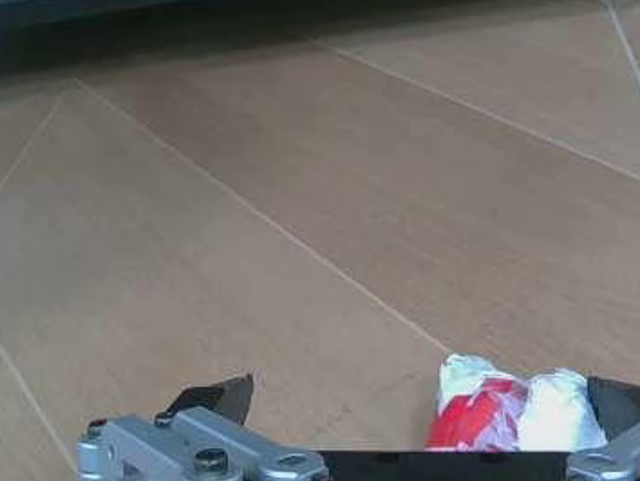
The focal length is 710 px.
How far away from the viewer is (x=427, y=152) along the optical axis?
39.4cm

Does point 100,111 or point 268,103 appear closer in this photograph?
point 268,103

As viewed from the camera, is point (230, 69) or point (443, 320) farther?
point (230, 69)

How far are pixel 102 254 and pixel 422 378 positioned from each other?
7.77 inches

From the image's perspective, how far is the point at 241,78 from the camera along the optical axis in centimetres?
50.4

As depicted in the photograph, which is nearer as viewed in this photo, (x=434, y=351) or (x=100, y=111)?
(x=434, y=351)

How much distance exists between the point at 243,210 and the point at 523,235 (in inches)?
6.03

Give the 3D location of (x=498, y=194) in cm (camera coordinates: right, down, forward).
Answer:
(9.2, -2.4, 35.7)

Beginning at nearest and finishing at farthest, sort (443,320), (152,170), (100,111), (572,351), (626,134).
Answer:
(572,351), (443,320), (626,134), (152,170), (100,111)

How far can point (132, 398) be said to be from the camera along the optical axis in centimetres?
31.7

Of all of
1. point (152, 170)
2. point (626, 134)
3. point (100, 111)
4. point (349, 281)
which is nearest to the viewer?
point (349, 281)

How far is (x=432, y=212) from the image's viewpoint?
358 mm

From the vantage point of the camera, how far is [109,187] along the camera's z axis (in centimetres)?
44.1

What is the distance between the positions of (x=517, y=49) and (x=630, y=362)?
25.2 cm

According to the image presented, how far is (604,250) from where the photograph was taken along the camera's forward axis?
12.32 inches

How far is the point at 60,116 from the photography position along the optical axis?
52.1 cm

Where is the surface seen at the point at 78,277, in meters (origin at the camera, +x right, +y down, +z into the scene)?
(-0.126, 0.019, 0.385)

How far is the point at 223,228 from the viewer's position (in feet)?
1.27

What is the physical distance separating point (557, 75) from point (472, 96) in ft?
0.18

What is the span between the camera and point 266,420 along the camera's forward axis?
0.958 feet

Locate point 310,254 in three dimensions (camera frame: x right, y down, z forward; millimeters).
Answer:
(-4, 7, 357)

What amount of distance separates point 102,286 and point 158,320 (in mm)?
46

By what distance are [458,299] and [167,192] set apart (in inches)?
7.66
